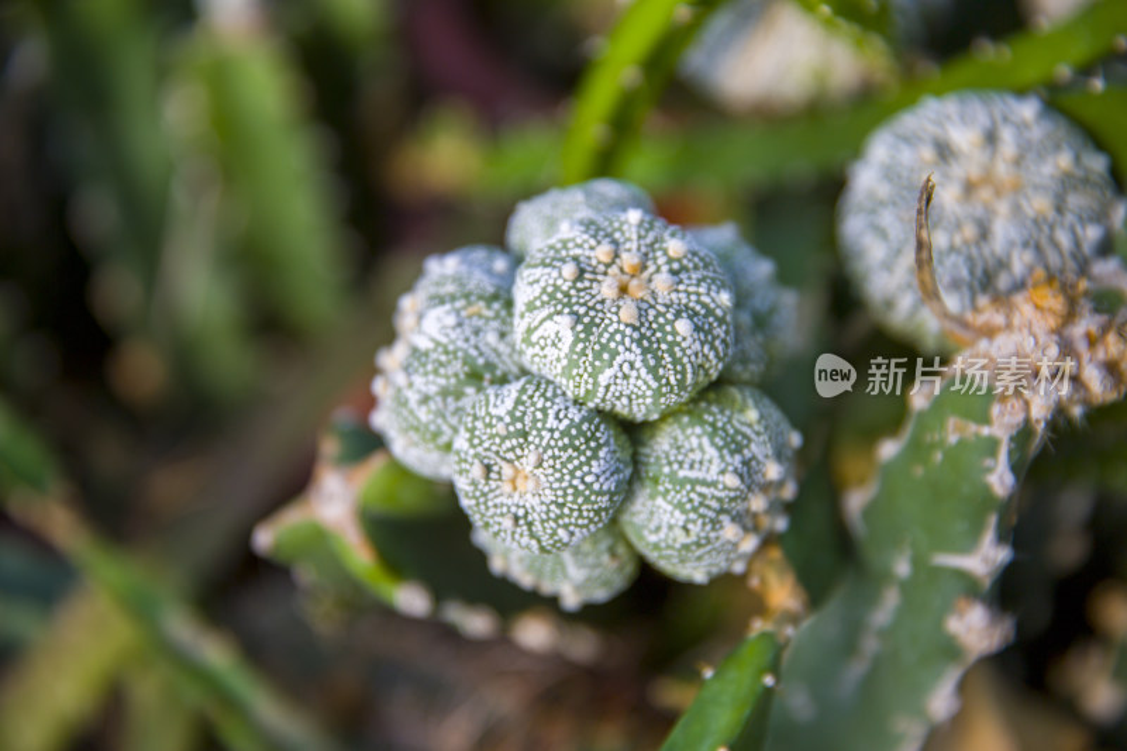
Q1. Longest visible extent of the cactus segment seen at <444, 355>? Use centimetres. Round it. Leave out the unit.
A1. 3

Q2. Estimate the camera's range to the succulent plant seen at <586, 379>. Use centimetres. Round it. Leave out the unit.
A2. 17

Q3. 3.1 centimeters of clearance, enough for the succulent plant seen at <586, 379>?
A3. No

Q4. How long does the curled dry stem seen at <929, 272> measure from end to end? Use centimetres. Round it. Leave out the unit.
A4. 2

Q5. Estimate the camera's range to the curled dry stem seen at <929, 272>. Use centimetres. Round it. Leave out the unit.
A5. 18

